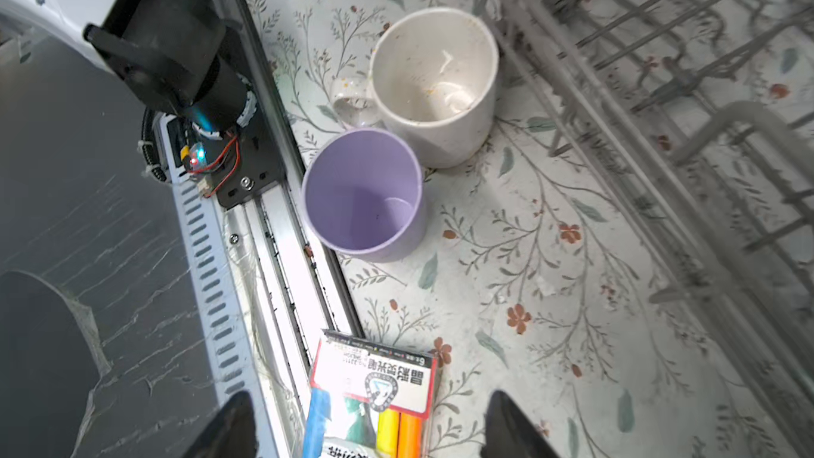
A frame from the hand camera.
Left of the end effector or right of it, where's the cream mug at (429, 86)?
Relative to my fingers, the cream mug at (429, 86) is on my right.
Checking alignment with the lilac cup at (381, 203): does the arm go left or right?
With the gripper as reference, the lilac cup at (381, 203) sits to the right.
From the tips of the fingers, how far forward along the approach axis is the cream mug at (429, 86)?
Measured along the approach axis, the fingertips are short of the cream mug at (429, 86) by 30.2 cm.
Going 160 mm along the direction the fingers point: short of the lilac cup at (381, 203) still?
yes
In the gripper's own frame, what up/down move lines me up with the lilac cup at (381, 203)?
The up/down offset of the lilac cup at (381, 203) from the tool axis, in the gripper's frame, is 8.5 cm down.
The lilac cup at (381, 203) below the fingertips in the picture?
No.
